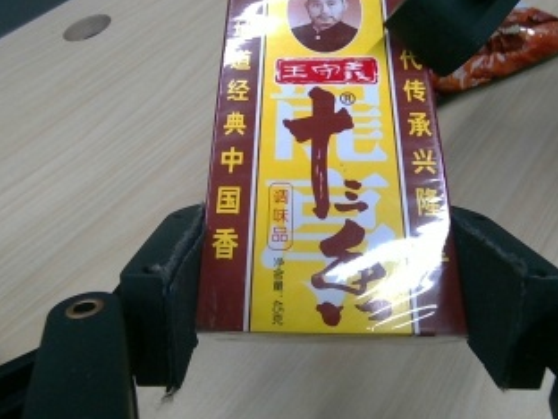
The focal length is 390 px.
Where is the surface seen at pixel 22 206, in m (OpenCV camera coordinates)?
(-0.166, -0.002, 0.254)

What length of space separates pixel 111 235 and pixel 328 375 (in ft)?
0.474

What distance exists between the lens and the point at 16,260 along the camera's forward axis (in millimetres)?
229

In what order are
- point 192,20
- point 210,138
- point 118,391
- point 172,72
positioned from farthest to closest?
1. point 192,20
2. point 172,72
3. point 210,138
4. point 118,391

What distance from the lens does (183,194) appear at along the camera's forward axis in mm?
235

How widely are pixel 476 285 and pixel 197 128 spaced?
0.223m

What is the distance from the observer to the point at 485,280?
0.252ft

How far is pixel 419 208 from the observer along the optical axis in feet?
0.289

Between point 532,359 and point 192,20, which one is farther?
point 192,20

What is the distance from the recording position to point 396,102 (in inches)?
3.84

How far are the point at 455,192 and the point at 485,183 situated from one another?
1.7 cm

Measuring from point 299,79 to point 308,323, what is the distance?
64mm

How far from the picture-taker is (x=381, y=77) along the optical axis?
0.102m

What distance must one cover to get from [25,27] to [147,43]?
171 mm

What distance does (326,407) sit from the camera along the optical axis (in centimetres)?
15.4

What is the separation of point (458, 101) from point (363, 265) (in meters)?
0.196

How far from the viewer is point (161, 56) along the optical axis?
1.086 feet

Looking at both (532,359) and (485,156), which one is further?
(485,156)

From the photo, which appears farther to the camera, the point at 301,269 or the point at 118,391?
the point at 301,269

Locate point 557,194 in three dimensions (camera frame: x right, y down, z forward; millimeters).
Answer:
(139, -8, 189)

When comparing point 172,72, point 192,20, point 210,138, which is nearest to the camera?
point 210,138

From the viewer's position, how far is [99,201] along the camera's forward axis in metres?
0.244

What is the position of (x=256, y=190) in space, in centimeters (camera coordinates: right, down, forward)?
(-0.5, -0.4, 9.2)
